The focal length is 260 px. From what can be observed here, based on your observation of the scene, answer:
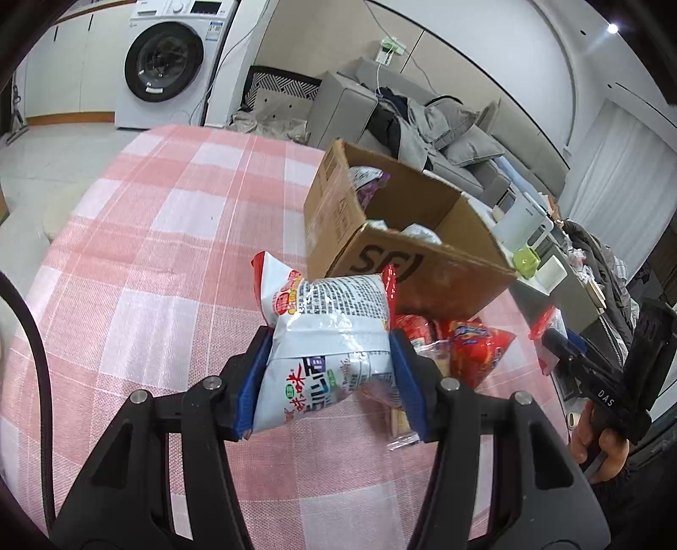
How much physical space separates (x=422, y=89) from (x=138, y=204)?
272.3cm

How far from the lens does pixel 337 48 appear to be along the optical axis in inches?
74.73

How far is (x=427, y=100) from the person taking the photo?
2.128m

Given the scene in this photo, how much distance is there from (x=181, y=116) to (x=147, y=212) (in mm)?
1820

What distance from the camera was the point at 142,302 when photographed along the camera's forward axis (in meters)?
0.195

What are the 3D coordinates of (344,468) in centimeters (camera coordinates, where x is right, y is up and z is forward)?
(1.0, -17.4, 17.3)

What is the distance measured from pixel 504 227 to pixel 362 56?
216.0cm

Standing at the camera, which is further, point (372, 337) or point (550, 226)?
point (550, 226)

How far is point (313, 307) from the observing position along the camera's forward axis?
10.5 centimetres

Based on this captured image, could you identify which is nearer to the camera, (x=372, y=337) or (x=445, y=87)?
(x=372, y=337)

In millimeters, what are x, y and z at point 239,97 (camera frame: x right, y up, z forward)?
(-856, 1541, 1898)

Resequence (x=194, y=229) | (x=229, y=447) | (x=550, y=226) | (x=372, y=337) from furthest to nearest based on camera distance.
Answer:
(x=550, y=226), (x=194, y=229), (x=229, y=447), (x=372, y=337)

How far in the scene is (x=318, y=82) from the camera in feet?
6.917

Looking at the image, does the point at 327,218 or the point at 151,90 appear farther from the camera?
the point at 151,90

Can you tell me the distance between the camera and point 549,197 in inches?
117.81

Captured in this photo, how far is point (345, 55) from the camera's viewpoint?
1958 mm

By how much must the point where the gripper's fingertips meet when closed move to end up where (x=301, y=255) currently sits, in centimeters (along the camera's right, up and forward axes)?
(-4.0, 4.8, 20.1)

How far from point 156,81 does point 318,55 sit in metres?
1.550

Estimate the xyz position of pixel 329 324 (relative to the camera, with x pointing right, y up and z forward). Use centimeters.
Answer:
(-0.1, -2.3, 10.0)

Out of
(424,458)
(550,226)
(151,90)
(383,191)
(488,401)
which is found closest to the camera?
(488,401)

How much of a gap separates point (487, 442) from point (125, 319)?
0.407 metres

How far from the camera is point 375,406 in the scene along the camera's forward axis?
0.743 feet

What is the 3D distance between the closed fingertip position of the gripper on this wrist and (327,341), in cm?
3.7

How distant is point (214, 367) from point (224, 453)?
0.167 meters

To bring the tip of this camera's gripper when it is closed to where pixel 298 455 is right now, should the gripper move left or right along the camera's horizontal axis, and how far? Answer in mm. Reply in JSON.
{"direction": "left", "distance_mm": 28}

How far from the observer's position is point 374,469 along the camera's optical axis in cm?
17.9

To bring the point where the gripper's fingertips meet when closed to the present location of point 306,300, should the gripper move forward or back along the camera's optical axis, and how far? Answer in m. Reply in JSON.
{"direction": "back", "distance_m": 0.023}
